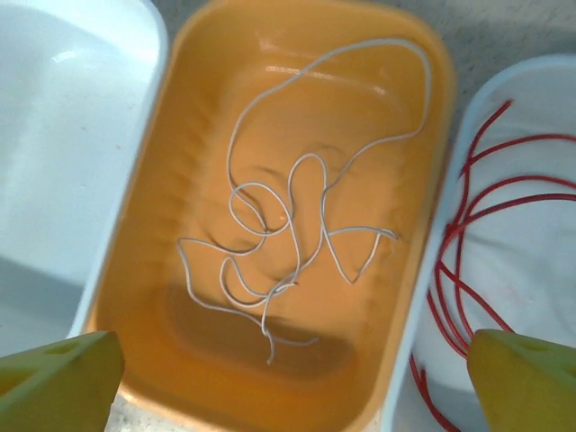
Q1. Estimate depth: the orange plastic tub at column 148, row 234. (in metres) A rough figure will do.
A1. That's 0.22 metres.

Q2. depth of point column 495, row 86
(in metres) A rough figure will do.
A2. 0.18 metres or so.

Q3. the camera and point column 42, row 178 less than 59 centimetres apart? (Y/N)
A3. Y

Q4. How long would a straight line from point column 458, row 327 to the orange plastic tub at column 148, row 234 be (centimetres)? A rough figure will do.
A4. Roughly 20 centimetres in a straight line.

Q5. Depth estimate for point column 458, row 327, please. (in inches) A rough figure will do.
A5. 9 inches, roughly.

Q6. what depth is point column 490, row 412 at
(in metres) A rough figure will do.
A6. About 0.09 metres from the camera.

